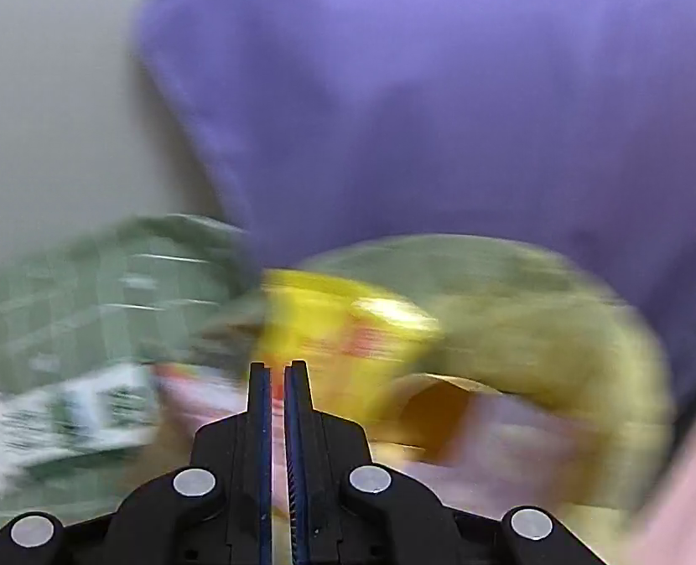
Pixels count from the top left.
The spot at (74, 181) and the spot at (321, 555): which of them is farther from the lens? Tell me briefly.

Farther: the spot at (74, 181)

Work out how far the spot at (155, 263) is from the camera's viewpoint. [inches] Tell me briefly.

Depth: 15.9 in.

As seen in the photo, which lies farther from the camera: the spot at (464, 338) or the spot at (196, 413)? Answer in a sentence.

I'd go with the spot at (464, 338).

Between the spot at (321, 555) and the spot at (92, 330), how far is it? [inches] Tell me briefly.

Roughly 13.6 in.

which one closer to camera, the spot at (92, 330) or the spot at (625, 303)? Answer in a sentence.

It looks like the spot at (92, 330) is nearer.

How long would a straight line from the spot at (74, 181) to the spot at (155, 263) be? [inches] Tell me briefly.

Around 4.2 in, point to point.

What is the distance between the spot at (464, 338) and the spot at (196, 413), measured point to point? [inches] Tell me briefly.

Around 4.9 in, point to point.

